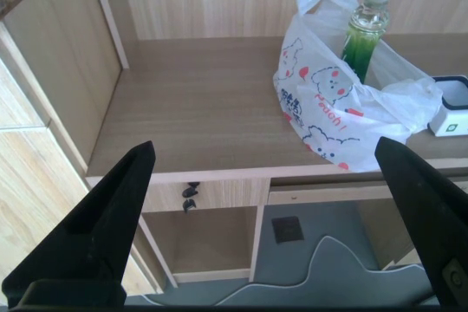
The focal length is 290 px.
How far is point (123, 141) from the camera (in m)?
0.52
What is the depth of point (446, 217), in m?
0.09
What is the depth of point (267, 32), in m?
0.75
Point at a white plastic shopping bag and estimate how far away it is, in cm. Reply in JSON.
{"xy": [333, 113], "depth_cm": 43.7}
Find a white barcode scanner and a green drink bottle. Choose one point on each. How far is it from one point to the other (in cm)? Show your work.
White barcode scanner: at (458, 104), depth ≈ 51.1 cm
Green drink bottle: at (361, 43), depth ≈ 51.0 cm
Gap in the image plane ≈ 20.5 cm
Depth gap = 51.1 - 51.0 = 0.1 cm
Distance = √(gap in the image plane² + depth gap²) = √(20.5² + 0.1²) = 20.5 cm
